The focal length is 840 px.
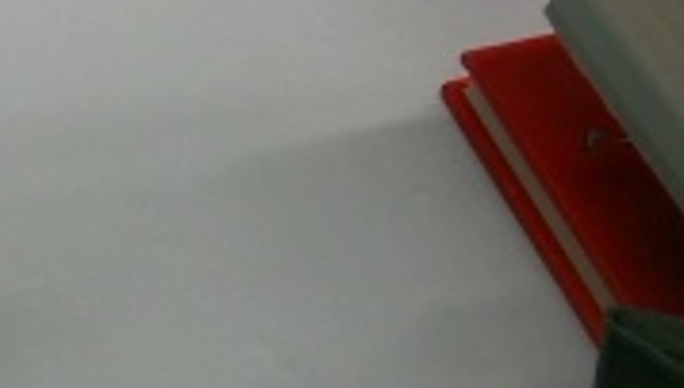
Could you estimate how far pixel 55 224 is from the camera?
0.132 meters

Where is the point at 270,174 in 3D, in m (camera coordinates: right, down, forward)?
(-0.013, -0.003, 0.146)

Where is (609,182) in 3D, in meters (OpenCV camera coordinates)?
(0.042, -0.001, 0.144)

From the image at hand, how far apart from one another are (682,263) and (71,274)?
0.311ft

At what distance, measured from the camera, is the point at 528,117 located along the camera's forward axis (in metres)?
0.149

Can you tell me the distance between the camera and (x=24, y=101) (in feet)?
0.477

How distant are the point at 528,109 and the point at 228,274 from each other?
0.058 metres

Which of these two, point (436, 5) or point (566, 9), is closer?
point (566, 9)

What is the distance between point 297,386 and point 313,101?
0.057m

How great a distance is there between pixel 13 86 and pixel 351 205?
6.4 centimetres

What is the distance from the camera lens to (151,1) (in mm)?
165

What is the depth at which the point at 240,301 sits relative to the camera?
130 millimetres

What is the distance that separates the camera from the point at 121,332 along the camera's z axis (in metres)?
0.123

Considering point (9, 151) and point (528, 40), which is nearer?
point (9, 151)

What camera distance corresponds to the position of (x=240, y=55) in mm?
161

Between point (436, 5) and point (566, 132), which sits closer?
point (566, 132)

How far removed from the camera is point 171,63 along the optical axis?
157 millimetres

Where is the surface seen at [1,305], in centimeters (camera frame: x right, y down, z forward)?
(-5.2, 1.7, 12.1)

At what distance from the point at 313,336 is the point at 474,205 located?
0.129 ft

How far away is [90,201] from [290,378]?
1.77 inches

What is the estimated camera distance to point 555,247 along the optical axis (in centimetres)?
14.4
